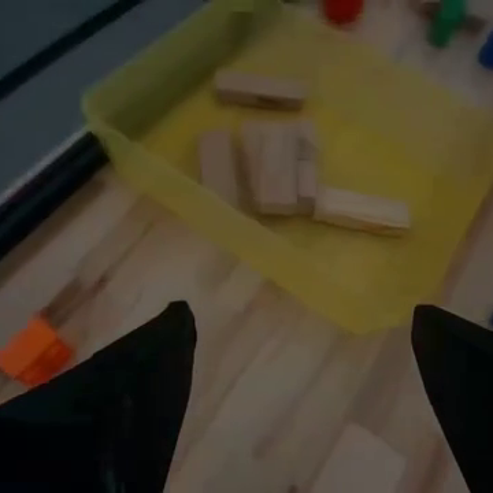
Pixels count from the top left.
From the fingertips, the distance to the yellow tray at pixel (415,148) comes to 31 cm.
